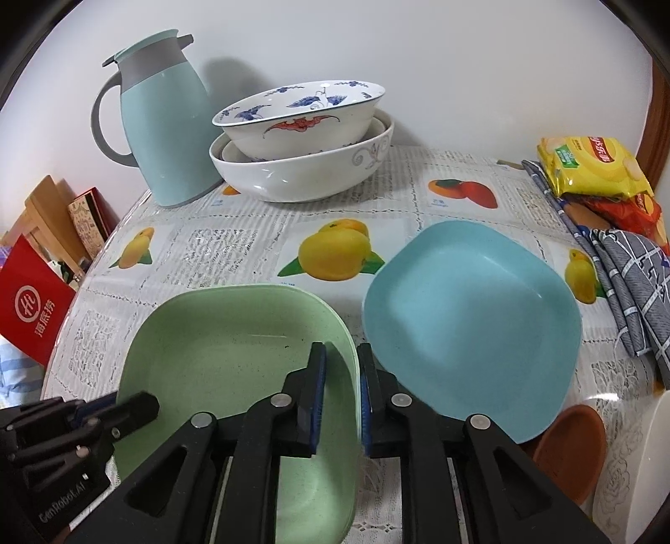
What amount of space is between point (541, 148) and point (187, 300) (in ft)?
1.482

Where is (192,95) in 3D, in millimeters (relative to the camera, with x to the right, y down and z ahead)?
(-176, -226, 206)

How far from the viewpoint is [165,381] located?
0.434 feet

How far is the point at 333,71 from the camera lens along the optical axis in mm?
261

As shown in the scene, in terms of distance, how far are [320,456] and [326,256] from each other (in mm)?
139

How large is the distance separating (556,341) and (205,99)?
43.2 centimetres

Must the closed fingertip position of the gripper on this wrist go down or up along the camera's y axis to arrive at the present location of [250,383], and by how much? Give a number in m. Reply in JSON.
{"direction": "down", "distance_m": 0.021}

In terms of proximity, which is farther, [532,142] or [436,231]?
[532,142]

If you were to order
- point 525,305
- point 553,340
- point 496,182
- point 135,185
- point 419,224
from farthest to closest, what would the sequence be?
1. point 135,185
2. point 496,182
3. point 419,224
4. point 525,305
5. point 553,340

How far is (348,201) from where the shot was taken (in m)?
0.247

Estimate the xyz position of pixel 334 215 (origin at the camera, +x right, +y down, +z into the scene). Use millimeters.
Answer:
(-5, -64, 230)

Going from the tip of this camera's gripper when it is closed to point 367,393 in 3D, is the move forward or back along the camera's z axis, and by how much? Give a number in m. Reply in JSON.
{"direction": "back", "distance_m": 0.045}

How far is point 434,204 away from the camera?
0.773ft

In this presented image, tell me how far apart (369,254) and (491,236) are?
0.324ft

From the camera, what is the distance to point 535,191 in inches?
10.29

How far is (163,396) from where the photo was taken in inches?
5.00

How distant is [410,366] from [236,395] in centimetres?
10.4

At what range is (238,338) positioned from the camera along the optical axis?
0.490ft

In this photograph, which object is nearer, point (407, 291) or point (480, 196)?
point (407, 291)

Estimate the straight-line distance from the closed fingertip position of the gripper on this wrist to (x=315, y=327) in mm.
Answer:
23

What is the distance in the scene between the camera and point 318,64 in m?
0.253

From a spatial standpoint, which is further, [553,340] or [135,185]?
[135,185]

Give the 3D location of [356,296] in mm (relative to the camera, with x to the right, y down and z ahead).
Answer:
(11, 8, 179)

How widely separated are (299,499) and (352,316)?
0.118 metres

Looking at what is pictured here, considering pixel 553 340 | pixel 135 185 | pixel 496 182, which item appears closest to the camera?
pixel 553 340

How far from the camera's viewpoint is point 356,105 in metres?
0.169

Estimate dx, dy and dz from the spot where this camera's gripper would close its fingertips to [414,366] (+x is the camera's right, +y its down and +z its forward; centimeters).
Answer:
(4.3, 1.2, 1.4)
